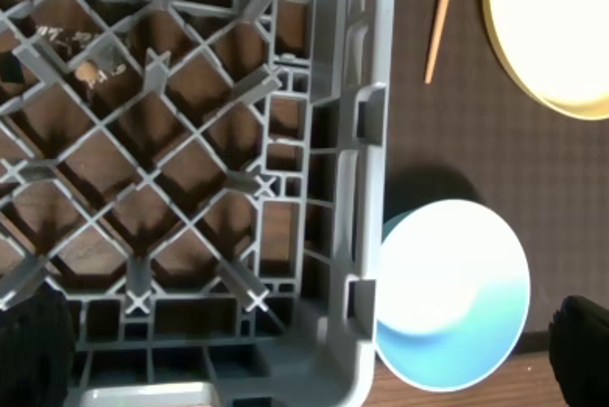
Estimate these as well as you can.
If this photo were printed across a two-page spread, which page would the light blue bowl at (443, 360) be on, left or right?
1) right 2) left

1

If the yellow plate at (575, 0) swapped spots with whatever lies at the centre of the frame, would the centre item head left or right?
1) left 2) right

2

